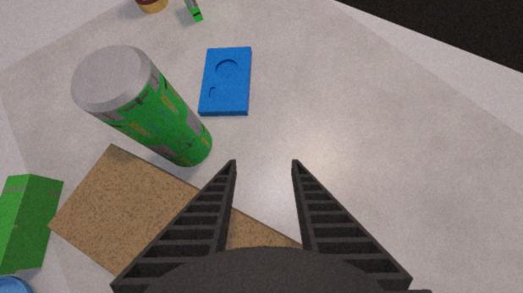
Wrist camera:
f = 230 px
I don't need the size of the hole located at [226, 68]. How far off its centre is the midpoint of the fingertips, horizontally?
6.6 inches
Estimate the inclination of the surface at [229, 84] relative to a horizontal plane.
0°
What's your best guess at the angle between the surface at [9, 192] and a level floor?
0°
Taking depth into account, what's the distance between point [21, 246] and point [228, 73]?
10.7 inches
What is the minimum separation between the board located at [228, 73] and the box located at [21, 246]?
6.7 inches
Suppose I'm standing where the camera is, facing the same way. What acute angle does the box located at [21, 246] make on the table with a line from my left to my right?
86°
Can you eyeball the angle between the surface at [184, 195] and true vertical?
90°
